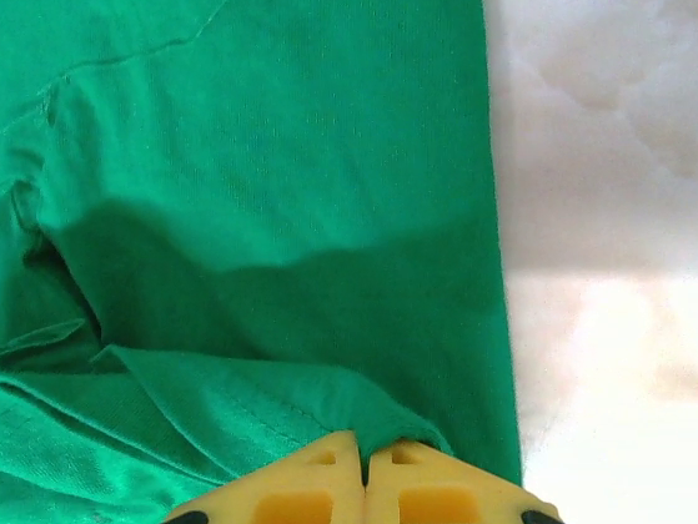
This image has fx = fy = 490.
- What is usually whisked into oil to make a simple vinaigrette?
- Vinegar
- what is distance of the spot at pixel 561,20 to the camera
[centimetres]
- Along the camera's viewing axis, the spot at pixel 561,20 is 11.1 cm out.
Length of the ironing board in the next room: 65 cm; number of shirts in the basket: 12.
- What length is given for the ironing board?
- 65 cm
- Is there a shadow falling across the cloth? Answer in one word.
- Yes
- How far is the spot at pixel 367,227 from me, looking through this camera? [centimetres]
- Measured from the camera, the spot at pixel 367,227 is 12.8 cm away.
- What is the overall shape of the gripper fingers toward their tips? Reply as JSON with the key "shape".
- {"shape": "tapered"}
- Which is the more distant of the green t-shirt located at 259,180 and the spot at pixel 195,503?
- Of the green t-shirt located at 259,180 and the spot at pixel 195,503, the one with the larger depth is the green t-shirt located at 259,180.
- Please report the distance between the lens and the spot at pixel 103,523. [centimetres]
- The camera sees the spot at pixel 103,523 at a depth of 16.9 cm.
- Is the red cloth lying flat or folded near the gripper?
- The cloth is green, and it's folded there.
